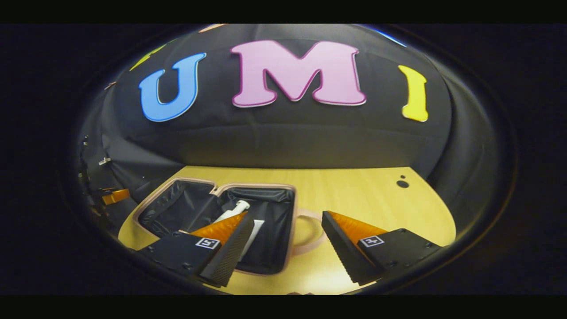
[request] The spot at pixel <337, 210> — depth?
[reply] Roughly 12.9 in
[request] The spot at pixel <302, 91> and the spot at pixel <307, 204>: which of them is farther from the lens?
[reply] The spot at pixel <307, 204>
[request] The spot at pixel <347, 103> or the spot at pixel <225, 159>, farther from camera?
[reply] The spot at pixel <225, 159>
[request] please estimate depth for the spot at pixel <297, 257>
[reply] Roughly 8.4 in
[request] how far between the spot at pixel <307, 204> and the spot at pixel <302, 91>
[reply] Roughly 13.9 in
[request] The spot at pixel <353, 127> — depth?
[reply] Roughly 14.1 in
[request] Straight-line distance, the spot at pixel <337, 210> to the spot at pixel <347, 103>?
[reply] Roughly 13.6 in
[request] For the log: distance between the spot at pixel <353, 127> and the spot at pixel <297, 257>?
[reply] Roughly 16.7 in
